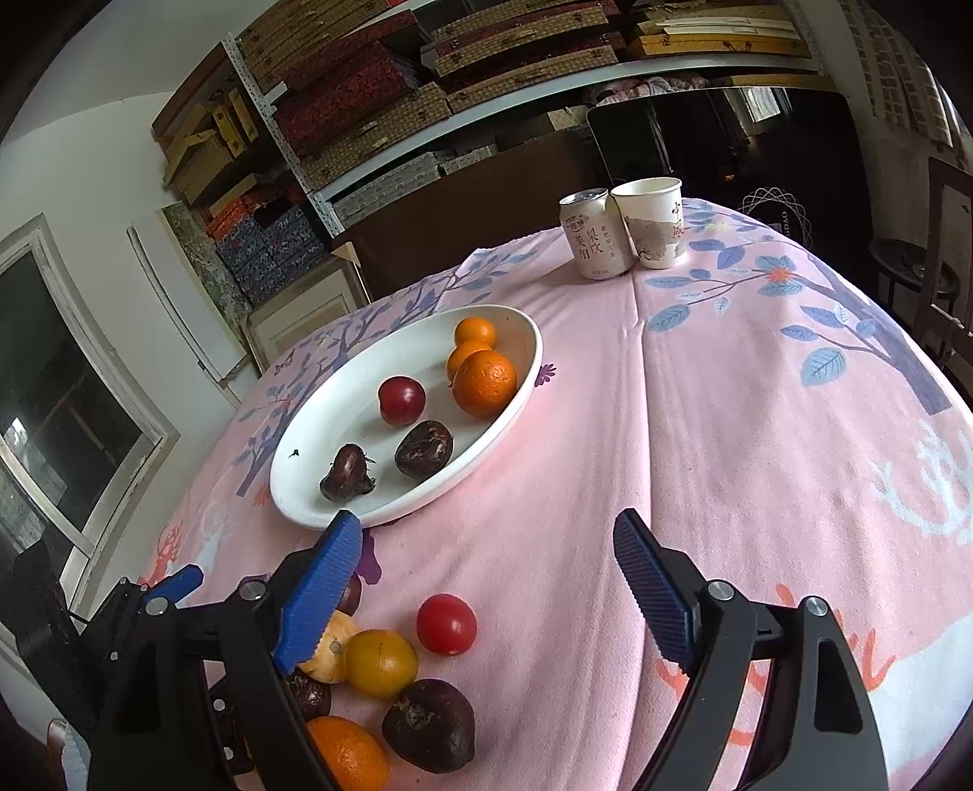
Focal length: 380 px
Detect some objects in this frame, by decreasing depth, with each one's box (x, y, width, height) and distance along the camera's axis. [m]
1. patterned storage box: [216, 206, 110, 101], 1.282 m
2. patterned storage box: [302, 83, 149, 106], 0.828 m
3. white oval plate: [270, 305, 272, 224], 0.368 m
4. beverage can: [559, 189, 75, 92], 0.324 m
5. orange fruit: [454, 317, 42, 32], 0.321 m
6. orange fruit: [446, 340, 45, 43], 0.289 m
7. white paper cup: [611, 177, 75, 92], 0.286 m
8. orange fruit: [452, 350, 65, 67], 0.244 m
9. dark brown chestnut: [320, 444, 55, 60], 0.240 m
10. dark brown chestnut: [395, 420, 59, 59], 0.230 m
11. red cherry tomato: [417, 593, 60, 62], 0.148 m
12. orange fruit: [344, 629, 74, 70], 0.136 m

